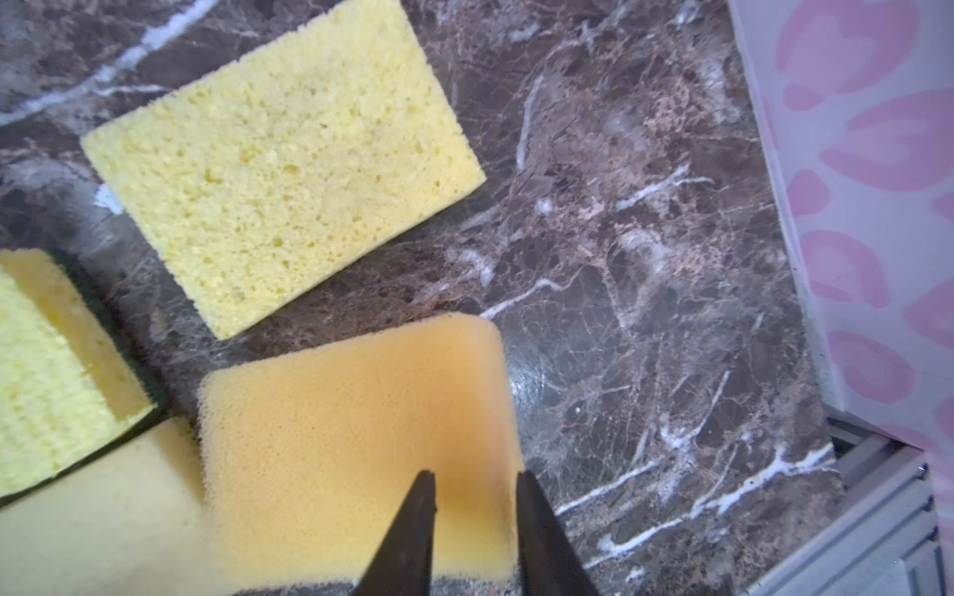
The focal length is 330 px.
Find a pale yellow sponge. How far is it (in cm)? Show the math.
Pixel: (278, 165)
Opposite edges: (148, 241), (442, 90)
Size in the image = √((442 - 148)² + (241 - 90)²) = 331 px
Physical size ≈ 12.2 cm
Depth = focal length × physical size / size in the image = 330 × 12.2 / 331 = 12.2 cm
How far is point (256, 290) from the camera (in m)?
0.130
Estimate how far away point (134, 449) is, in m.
0.121
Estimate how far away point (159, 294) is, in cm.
13.7
